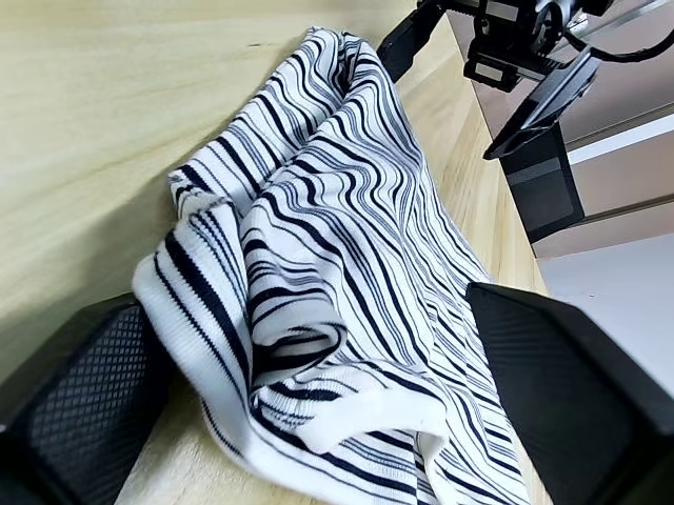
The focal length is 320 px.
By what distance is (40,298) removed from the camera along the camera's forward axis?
0.067 meters

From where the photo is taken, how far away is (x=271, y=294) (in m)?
0.083

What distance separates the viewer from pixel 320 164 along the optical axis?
143 mm

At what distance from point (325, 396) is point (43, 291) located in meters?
0.071

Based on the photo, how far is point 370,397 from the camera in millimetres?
99

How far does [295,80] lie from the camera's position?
0.157m

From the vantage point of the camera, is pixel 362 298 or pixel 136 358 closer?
pixel 136 358

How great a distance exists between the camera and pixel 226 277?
77mm

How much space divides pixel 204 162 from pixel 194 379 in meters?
0.070

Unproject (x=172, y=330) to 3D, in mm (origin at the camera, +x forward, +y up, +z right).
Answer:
(71, -13, -37)

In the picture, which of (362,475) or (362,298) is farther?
(362,298)

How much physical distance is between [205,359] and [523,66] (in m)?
0.266

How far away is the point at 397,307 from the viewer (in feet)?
0.492

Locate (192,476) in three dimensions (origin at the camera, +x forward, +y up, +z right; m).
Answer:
(0.079, -0.051, -0.036)

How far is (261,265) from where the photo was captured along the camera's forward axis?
0.090 metres

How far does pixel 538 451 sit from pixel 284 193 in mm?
107

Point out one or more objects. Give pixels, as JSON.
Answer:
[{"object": "bunched hem", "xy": [275, 358]}]
